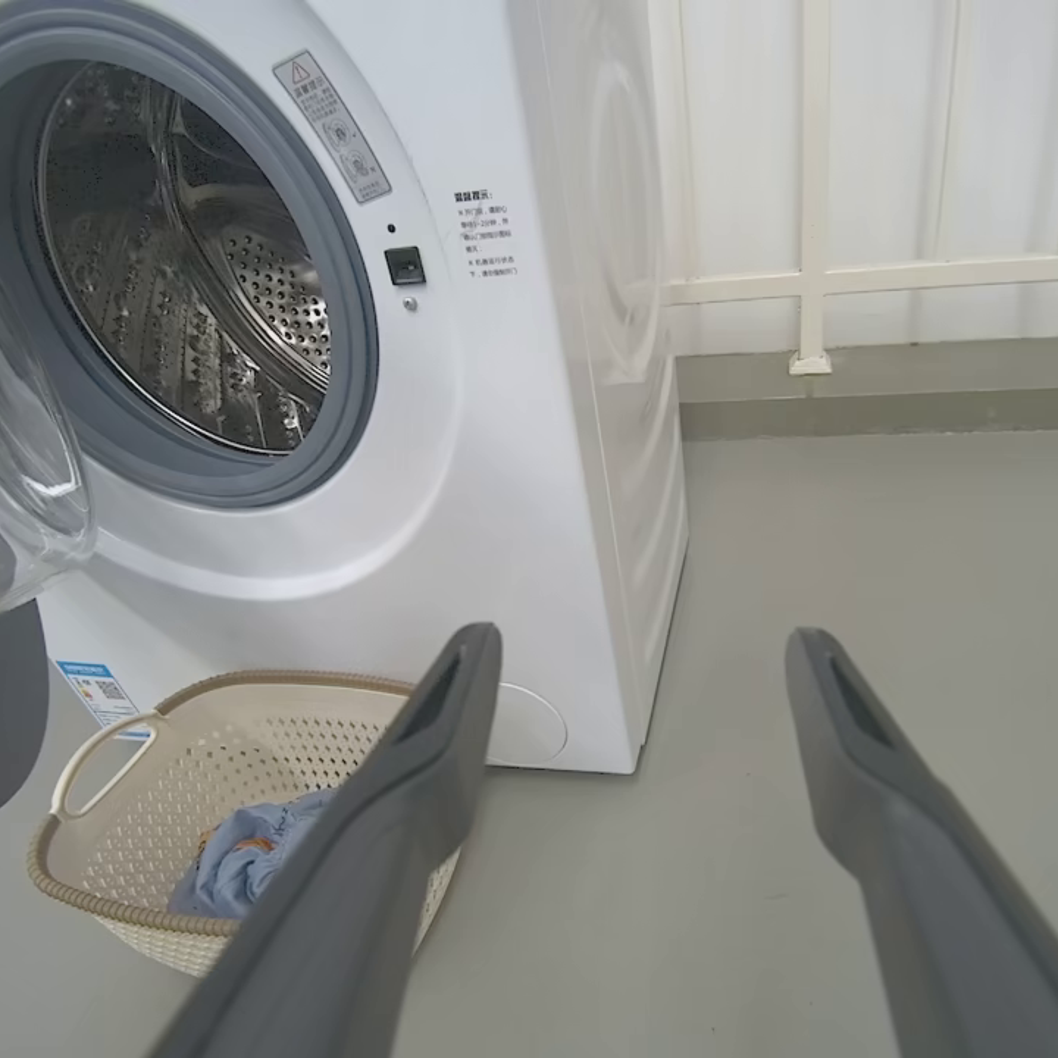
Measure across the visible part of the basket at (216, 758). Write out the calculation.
Actual size ≈ 21.6 cm
Opposite edges: (97, 920), (281, 670)
Apparent size = √((281 - 97)² + (920 - 670)²) = 310 px
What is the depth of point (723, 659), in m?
0.746
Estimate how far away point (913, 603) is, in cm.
78.2
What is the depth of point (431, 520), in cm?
50.0
